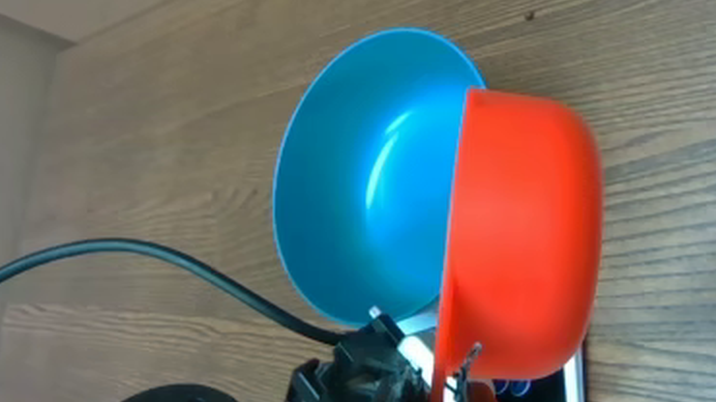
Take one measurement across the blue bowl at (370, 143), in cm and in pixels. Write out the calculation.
Real size ≈ 16.6 cm
Edges: (338, 319), (399, 30)
Size in pixels = √((399 − 338)² + (319 − 30)²) = 295 px
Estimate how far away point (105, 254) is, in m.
0.718
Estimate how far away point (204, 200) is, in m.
0.623
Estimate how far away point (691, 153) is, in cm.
34.7
